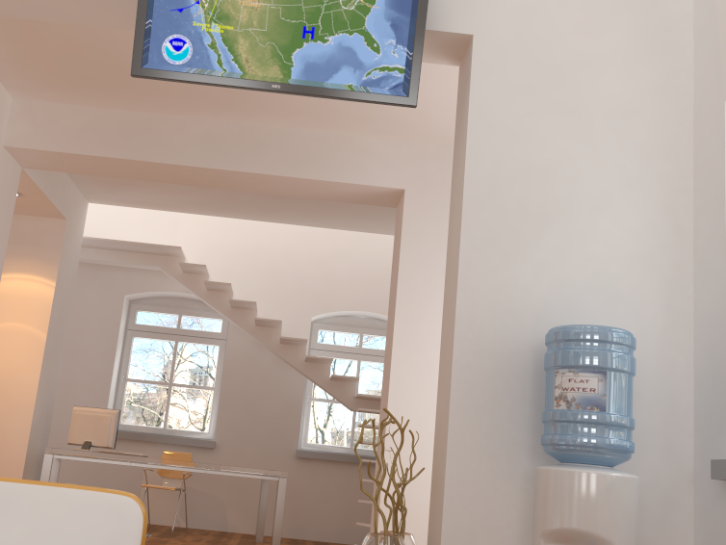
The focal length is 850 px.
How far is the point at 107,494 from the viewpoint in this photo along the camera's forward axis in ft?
8.72

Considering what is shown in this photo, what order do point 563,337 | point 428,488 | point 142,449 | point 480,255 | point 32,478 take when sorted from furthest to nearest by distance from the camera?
point 142,449, point 32,478, point 428,488, point 480,255, point 563,337

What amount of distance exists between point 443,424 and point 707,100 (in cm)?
201

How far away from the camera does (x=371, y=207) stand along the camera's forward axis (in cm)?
855

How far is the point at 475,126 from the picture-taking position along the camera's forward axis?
13.8ft

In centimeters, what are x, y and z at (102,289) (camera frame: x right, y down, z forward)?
(-318, 21, 1025)

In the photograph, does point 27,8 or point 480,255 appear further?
point 27,8

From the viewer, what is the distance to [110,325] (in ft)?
33.3

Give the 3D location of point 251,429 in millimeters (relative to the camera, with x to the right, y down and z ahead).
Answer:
(-1318, 1864, 10049)

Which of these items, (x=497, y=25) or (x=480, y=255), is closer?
(x=480, y=255)

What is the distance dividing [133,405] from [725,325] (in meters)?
9.69

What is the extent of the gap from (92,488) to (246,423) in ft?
24.6

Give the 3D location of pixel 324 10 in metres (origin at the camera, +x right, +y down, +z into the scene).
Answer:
(-0.18, -1.26, 4.11)

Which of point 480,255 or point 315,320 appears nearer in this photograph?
point 480,255

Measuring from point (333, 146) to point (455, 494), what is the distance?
3.58 m

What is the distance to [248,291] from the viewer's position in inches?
410

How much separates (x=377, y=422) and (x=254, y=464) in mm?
2763

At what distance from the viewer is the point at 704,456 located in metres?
3.86

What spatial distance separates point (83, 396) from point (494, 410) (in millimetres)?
7233

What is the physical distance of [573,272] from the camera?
4101 mm

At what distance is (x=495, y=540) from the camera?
379cm

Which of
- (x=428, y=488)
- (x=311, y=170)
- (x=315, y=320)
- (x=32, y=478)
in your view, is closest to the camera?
(x=428, y=488)

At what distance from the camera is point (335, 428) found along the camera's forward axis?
12215 millimetres
